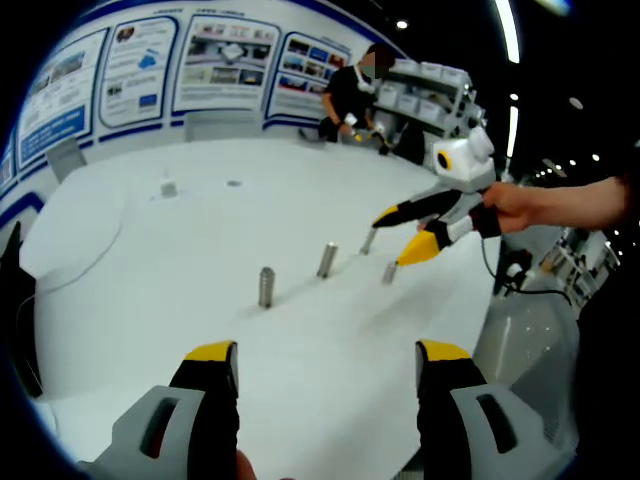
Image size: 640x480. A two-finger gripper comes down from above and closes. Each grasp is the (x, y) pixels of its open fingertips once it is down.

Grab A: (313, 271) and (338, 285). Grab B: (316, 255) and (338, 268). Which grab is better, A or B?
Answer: B

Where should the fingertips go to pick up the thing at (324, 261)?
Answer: [[309, 255], [344, 268]]

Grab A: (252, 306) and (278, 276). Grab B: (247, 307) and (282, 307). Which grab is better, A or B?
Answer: A

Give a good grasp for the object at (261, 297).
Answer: [[249, 288], [282, 291]]

